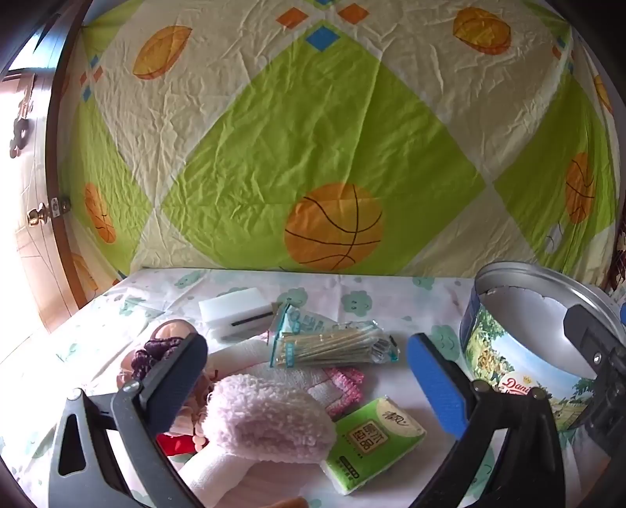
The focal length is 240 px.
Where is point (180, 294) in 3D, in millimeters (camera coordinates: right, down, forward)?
(-208, 46, 358)

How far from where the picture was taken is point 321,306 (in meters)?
0.324

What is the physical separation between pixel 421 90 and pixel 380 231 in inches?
8.70

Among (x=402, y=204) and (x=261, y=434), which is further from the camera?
(x=402, y=204)

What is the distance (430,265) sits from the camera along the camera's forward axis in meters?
0.368

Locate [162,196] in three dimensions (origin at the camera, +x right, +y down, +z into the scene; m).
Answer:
(-0.254, -0.124, 0.355)

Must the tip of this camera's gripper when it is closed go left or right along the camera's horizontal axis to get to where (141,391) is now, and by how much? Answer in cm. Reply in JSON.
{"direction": "left", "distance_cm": 5.7}

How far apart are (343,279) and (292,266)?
87 millimetres

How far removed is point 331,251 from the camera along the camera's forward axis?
1.208 feet

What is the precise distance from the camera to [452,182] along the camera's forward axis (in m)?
0.283

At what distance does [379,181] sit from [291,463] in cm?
32.5

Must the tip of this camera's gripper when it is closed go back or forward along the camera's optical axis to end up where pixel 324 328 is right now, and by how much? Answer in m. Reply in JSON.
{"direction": "forward", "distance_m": 0.096}

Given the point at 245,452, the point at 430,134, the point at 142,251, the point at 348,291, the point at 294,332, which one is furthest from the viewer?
the point at 142,251

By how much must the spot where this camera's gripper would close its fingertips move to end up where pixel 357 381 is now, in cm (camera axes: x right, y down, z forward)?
(4.5, 6.5, 5.8)

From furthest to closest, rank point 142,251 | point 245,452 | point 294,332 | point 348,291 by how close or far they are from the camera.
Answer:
point 142,251 > point 348,291 > point 294,332 > point 245,452

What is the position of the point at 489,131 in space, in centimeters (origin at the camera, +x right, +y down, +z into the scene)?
(27.4, -20.2, 23.4)

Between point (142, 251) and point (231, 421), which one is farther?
point (142, 251)

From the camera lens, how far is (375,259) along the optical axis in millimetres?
374

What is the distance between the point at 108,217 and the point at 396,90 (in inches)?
24.36

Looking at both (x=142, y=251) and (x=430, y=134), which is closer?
(x=430, y=134)

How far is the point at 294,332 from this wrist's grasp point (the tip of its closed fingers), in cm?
9.4

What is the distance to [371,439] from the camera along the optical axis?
0.119 meters

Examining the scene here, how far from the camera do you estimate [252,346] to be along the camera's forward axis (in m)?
0.201

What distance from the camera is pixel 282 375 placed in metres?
0.180

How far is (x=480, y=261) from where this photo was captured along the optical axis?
0.347 metres

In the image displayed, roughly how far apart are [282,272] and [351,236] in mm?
134

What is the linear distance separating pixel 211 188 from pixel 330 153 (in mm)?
186
